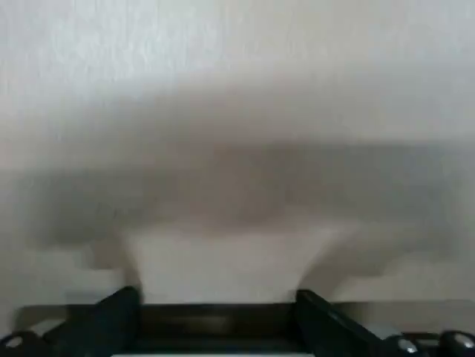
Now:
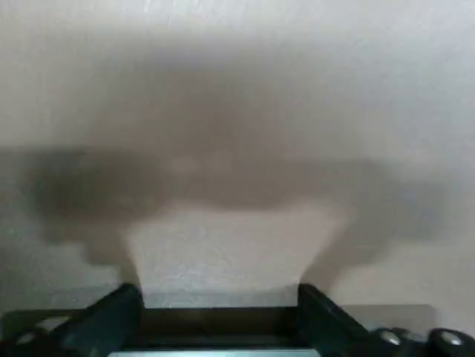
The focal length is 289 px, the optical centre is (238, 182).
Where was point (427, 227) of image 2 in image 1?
out of view
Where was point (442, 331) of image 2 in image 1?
on the gripper
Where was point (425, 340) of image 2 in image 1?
on the gripper
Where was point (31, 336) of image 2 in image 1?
on the gripper
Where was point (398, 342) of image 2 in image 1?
on the gripper
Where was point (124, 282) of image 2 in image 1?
on the gripper
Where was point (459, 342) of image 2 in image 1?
on the gripper
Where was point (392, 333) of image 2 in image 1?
on the gripper
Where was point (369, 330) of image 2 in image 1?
on the gripper
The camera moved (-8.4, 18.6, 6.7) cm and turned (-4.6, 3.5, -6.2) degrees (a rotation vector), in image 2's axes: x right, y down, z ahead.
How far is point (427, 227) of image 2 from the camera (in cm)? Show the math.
Same point in image 1: out of view, so can't triangulate
Depth by eye ≈ 11.7 cm
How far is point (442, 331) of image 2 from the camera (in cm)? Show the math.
Same point in image 1: it moves with the camera, so can't triangulate
Depth by eye ≈ 8.9 cm
